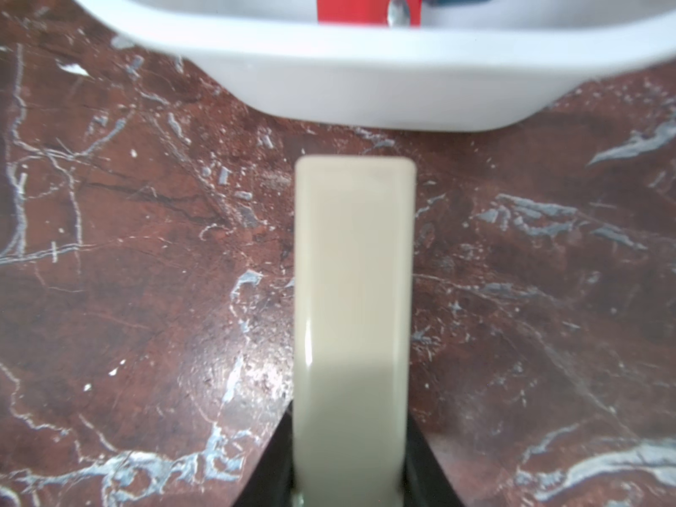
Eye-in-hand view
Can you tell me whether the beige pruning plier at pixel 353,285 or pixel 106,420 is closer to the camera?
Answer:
The beige pruning plier at pixel 353,285.
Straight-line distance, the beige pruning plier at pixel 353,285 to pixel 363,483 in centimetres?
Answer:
4 cm.
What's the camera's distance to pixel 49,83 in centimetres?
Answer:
14 cm.
